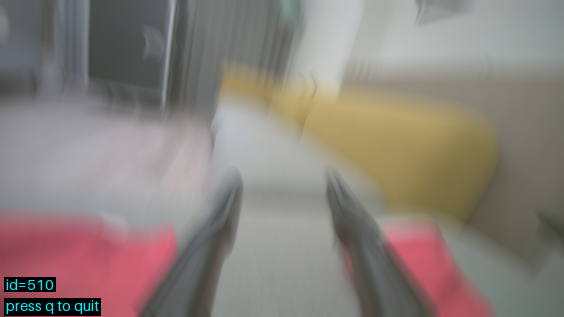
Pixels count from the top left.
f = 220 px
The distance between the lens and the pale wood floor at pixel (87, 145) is 122 centimetres.
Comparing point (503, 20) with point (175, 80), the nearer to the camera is point (503, 20).
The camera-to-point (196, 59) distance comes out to 304 centimetres.
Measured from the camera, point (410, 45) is 150 centimetres away.
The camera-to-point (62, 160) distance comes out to 101 centimetres.
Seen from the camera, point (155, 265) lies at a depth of 21 centimetres.
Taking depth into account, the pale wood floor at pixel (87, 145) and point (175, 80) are 166 centimetres apart.
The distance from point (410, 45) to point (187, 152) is 176 centimetres.
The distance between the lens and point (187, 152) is 152 centimetres.
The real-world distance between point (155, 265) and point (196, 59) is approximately 346 centimetres.
